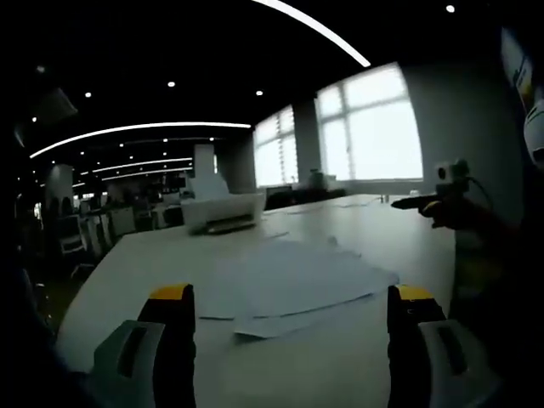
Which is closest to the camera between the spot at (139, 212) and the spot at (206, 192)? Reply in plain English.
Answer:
Looking at the spot at (139, 212) and the spot at (206, 192), what sits nearer the lens is the spot at (206, 192).
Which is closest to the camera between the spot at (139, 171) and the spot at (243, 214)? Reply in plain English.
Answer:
Looking at the spot at (139, 171) and the spot at (243, 214), what sits nearer the lens is the spot at (243, 214).
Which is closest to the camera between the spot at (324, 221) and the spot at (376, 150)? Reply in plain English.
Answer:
Looking at the spot at (324, 221) and the spot at (376, 150), what sits nearer the lens is the spot at (324, 221).
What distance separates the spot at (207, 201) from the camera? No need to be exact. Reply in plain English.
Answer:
From the viewpoint of this photo, the spot at (207, 201) is 75 centimetres away.
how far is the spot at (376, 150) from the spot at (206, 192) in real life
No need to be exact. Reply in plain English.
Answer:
The distance from the spot at (206, 192) to the spot at (376, 150) is 245 centimetres.
